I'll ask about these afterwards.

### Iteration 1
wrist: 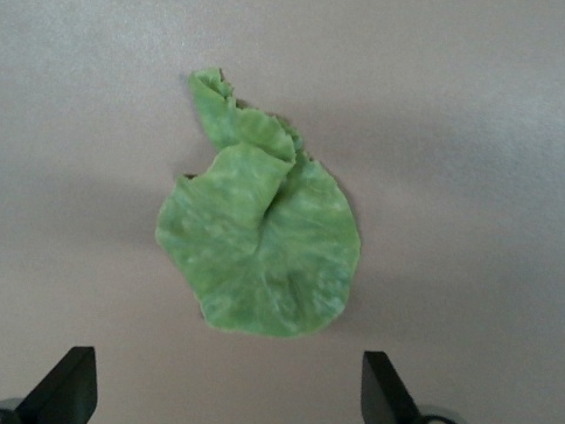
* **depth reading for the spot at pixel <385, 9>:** 22.3 centimetres
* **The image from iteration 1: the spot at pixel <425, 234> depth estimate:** 25.2 centimetres

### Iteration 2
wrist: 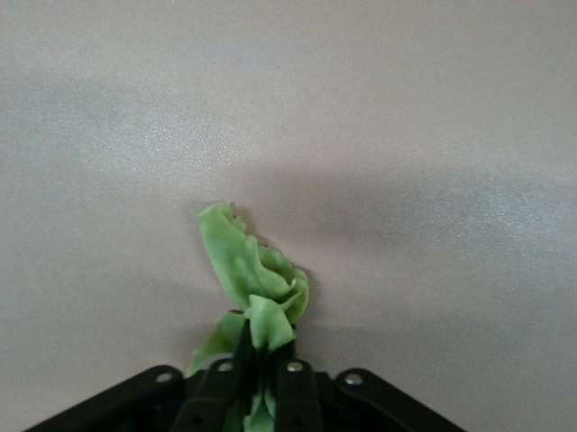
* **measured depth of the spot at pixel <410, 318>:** 15.8 centimetres
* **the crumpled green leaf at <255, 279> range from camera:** 14.3 centimetres
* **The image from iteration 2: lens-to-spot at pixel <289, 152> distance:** 14.9 centimetres

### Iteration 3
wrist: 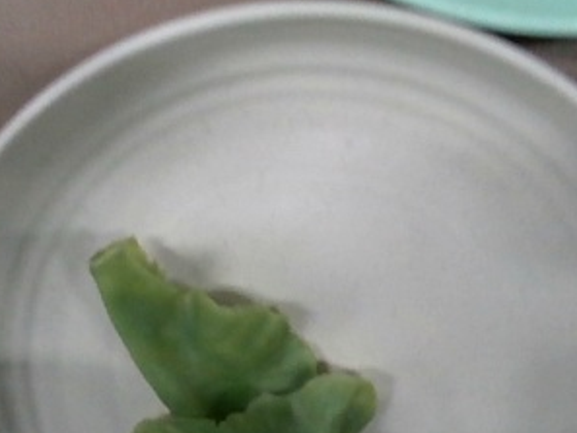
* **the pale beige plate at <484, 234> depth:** 18.2 centimetres
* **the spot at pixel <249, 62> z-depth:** 16.9 centimetres
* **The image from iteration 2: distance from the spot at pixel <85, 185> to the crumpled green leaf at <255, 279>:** 8.6 centimetres
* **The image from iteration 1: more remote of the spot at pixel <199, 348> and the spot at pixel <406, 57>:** the spot at pixel <199, 348>
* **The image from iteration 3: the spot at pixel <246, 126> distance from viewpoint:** 17.9 centimetres
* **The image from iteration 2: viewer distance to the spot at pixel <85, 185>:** 15.2 centimetres
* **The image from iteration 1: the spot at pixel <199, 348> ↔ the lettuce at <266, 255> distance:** 7.4 centimetres
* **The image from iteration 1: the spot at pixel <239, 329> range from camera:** 26.7 centimetres
